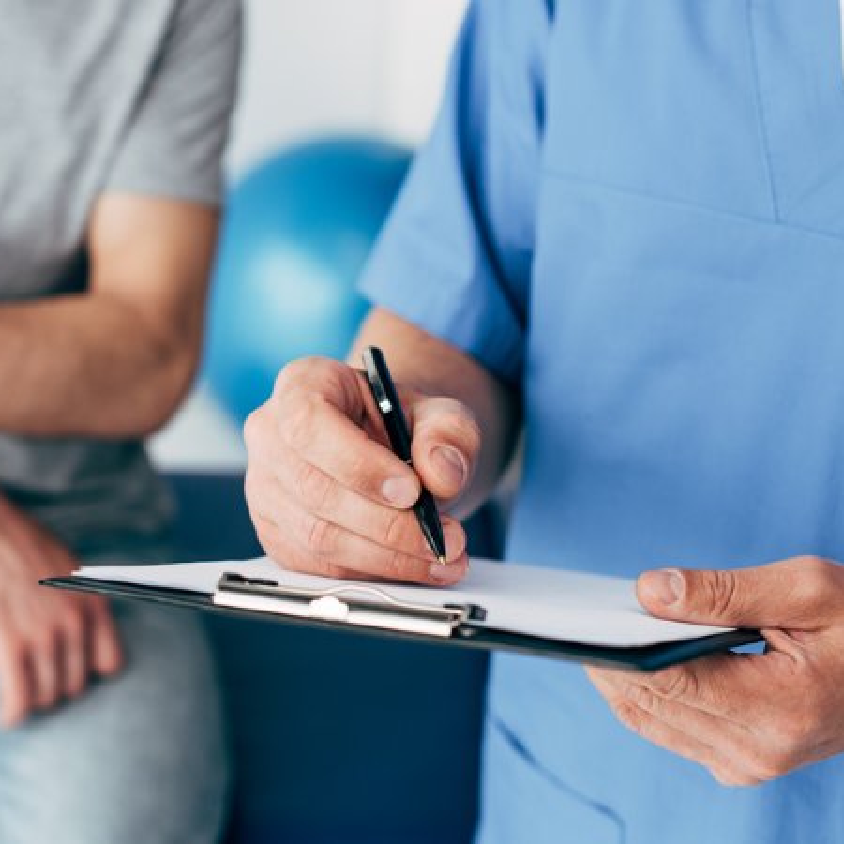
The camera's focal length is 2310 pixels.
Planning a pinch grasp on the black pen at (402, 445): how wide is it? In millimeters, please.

9

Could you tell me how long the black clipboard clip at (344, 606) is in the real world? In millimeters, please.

104

